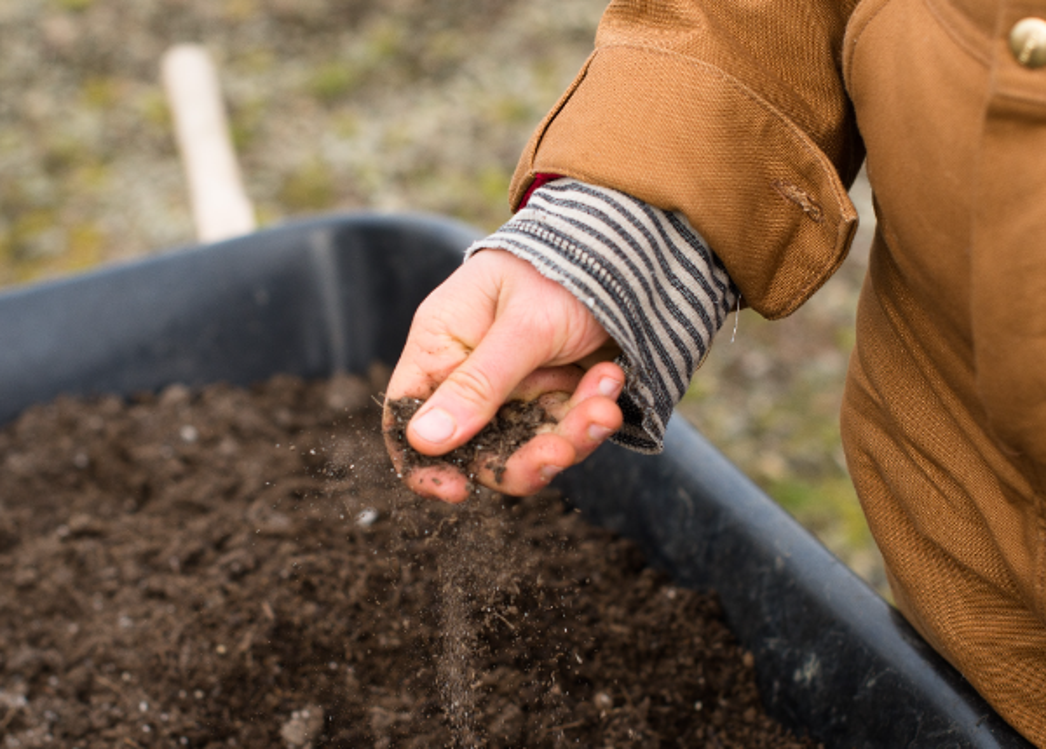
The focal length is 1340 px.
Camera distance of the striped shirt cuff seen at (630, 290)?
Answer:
51.4 centimeters from the camera.
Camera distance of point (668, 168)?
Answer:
51.7 centimeters from the camera.
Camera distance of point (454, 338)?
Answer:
52.0 centimeters from the camera.
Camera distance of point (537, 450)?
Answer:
51.0 centimeters from the camera.
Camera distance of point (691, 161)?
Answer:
51.8 centimeters from the camera.
